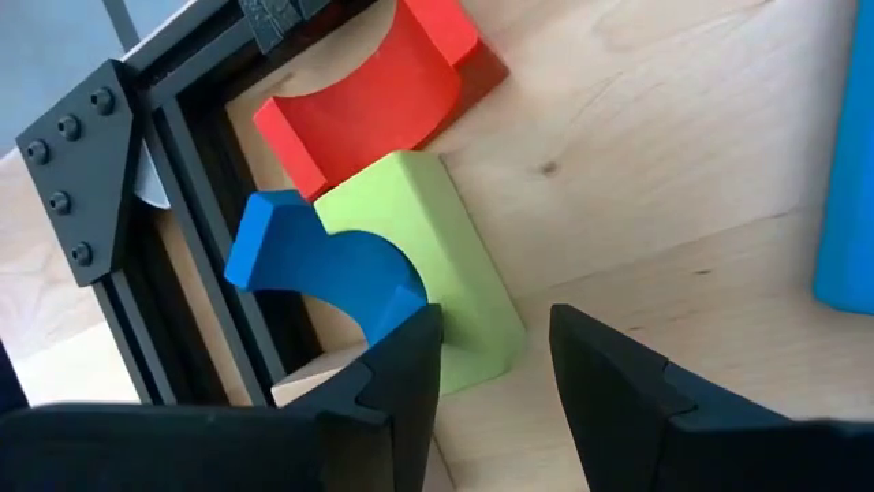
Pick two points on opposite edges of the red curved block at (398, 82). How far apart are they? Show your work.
True span ≈ 6.0 cm
Opposite edges: (284, 170), (473, 25)
Apparent span = sqrt((473 - 284)^2 + (170 - 25)^2) = 238 px
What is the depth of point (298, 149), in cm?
11.6
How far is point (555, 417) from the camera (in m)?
0.135
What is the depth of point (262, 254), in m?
0.122
